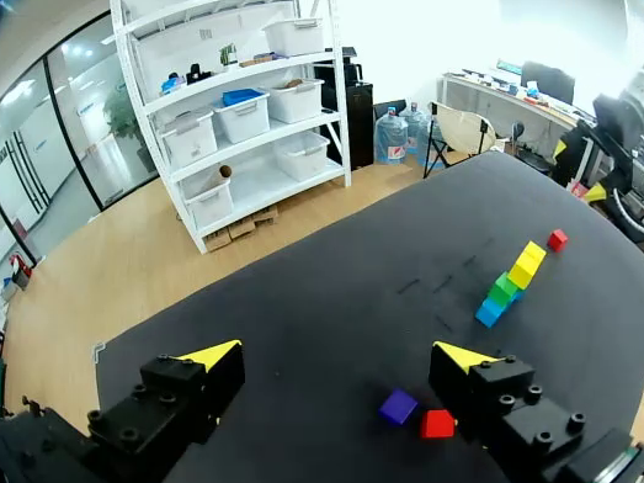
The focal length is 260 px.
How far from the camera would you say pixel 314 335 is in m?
0.32

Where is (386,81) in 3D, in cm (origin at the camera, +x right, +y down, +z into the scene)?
(56.8, -148.0, 201.7)

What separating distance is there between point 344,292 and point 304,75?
1.82 meters

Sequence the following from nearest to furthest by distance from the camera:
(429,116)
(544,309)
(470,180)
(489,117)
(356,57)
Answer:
1. (544,309)
2. (470,180)
3. (356,57)
4. (429,116)
5. (489,117)

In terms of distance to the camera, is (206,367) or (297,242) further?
(297,242)

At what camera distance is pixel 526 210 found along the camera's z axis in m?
0.45

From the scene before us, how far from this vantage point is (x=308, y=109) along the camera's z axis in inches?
55.43

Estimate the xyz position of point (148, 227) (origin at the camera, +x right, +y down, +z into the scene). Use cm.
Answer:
(-148.6, -13.3, 185.7)

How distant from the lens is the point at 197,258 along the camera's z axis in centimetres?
152.3

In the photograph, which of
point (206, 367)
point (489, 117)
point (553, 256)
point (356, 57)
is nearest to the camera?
point (206, 367)

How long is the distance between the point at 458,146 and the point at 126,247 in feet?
8.65

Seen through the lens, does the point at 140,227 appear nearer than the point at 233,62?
No

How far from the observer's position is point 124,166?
94.79 inches

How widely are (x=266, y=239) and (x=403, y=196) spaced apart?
117.8 cm

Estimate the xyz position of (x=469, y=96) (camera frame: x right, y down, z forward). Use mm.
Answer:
(1738, -1766, 2388)

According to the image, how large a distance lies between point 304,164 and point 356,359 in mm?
1481

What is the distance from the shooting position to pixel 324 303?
35.5 cm

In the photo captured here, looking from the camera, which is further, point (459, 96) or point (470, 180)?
point (459, 96)

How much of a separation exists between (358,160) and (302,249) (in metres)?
1.71

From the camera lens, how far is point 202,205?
1393mm

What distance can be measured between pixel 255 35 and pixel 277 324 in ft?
5.85

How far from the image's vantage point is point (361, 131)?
1.81 metres

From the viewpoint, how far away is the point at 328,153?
1.95m
